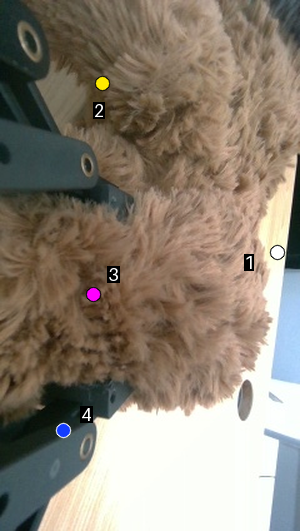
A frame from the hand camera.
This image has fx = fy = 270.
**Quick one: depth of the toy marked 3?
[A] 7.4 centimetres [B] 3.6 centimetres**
A

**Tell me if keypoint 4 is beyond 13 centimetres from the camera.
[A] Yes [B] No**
B

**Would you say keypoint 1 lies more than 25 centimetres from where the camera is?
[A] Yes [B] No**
A

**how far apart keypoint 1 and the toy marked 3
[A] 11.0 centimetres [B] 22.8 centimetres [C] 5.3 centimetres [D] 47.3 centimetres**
D

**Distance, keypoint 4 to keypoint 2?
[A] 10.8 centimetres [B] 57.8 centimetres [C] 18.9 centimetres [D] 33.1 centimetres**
A

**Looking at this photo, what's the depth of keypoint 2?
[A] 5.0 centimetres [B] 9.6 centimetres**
B

